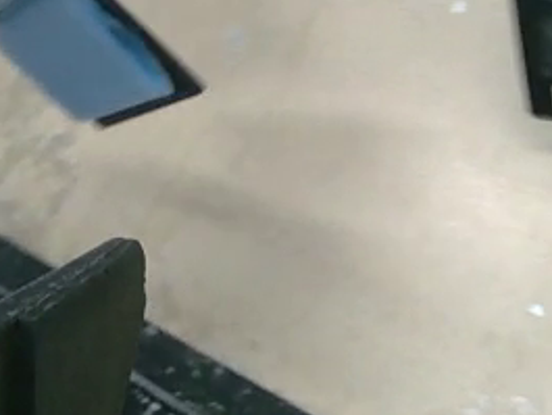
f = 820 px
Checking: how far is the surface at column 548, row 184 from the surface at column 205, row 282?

Around 21.3 centimetres.

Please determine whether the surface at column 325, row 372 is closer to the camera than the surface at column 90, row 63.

Nope.

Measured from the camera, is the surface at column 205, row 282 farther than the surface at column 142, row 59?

Yep.

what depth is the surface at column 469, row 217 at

Around 40.4 centimetres.

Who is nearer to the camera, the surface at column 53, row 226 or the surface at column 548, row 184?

The surface at column 548, row 184.

